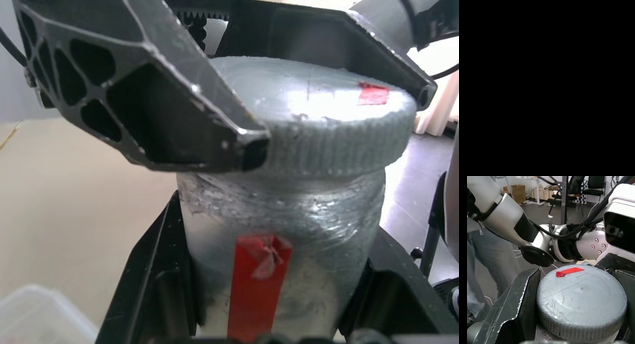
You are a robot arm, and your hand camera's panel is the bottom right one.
[request] Judging by the image, how wide do you think the lid at (581, 301) is in m? Leave out the unit.
[reply] 0.045
[request] I'd like the distance from the camera to the lid at (581, 301). (in m) Leave out the unit.
[reply] 0.076
